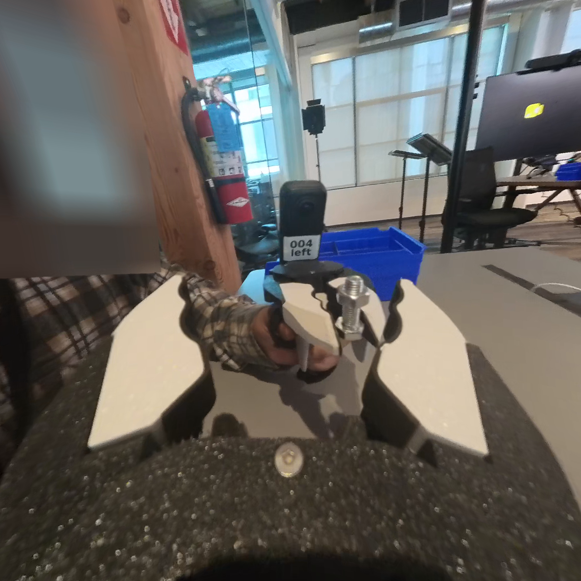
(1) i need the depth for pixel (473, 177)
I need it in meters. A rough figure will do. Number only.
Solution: 2.2
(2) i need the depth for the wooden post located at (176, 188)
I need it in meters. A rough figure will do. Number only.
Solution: 0.7
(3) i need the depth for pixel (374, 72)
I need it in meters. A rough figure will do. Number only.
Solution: 4.1
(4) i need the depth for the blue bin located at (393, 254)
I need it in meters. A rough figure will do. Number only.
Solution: 0.4
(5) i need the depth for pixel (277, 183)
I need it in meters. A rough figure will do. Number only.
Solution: 4.3
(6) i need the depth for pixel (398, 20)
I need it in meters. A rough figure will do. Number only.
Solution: 3.2
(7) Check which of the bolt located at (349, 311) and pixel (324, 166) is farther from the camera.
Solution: pixel (324, 166)
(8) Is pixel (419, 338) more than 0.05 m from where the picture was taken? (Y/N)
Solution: Y
